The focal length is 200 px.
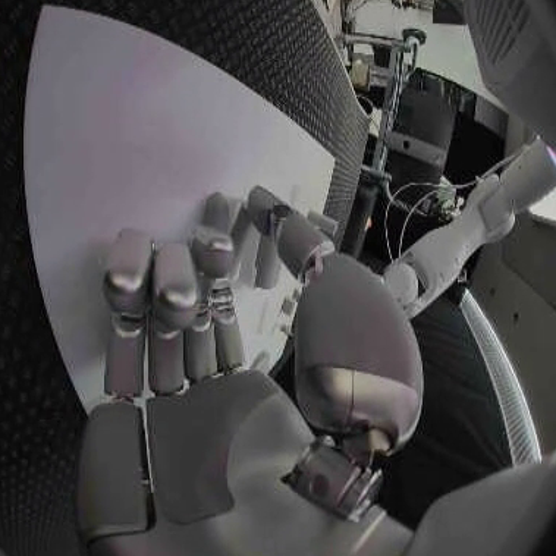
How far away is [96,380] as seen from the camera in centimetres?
8.0

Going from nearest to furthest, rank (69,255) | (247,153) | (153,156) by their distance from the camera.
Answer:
(69,255), (153,156), (247,153)

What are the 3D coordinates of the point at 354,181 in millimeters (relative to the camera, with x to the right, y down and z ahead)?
(240, -230, 557)

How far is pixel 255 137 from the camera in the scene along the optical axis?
0.436 ft

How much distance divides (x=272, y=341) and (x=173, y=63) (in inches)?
13.54

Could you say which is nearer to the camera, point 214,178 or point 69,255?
point 69,255

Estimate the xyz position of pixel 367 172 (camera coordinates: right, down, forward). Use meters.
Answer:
(0.487, -0.432, 0.940)

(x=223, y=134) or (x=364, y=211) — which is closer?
(x=223, y=134)

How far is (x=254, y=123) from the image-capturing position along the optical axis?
126mm

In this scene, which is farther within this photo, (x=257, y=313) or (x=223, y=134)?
(x=257, y=313)

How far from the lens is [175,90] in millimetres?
70

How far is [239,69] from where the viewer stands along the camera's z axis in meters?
0.097

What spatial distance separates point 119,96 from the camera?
4.9 centimetres

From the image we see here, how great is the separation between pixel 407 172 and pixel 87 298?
123.7 cm

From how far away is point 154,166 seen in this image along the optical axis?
7.8 cm

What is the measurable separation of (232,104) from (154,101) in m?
0.054

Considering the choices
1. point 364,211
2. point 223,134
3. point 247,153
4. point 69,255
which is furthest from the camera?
point 364,211

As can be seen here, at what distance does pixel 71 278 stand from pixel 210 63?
0.116m

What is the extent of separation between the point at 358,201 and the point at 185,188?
1.398 metres

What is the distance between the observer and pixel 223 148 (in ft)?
0.367

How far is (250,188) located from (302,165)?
96 mm

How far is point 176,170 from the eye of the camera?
0.293 feet

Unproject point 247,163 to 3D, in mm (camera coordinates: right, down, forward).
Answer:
(-21, -68, 135)
